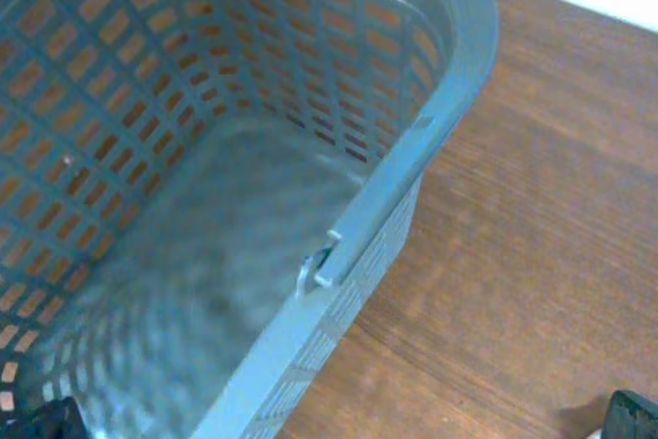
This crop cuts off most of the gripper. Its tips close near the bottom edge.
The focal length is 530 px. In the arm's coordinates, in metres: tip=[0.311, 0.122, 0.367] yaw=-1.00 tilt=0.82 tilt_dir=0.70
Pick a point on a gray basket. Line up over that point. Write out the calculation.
Gray basket: at (143, 128)
Spot straight below the gripper: (409, 430)
Offset right in the picture ≈ -0.222 m
Offset up in the picture ≈ 0.248 m
Picture right, in the arm's axes = (cos(yaw), sin(yaw)) = (cos(-1.00), sin(-1.00)) = (0.540, -0.841)
Picture up, in the arm's axes = (-sin(yaw), cos(yaw)) = (0.841, 0.540)
Move = offset right × picture right + offset up × picture up = -0.222 × (0.540, -0.841) + 0.248 × (0.841, 0.540) = (0.089, 0.321) m
Goal = tip + move = (0.311, 0.122) + (0.089, 0.321) = (0.400, 0.443) m
Distance to move = √(0.089² + 0.321²) = 0.333 m
Lined up before moving (within 0.02 m)? 0.333 ≥ 0.02, so no
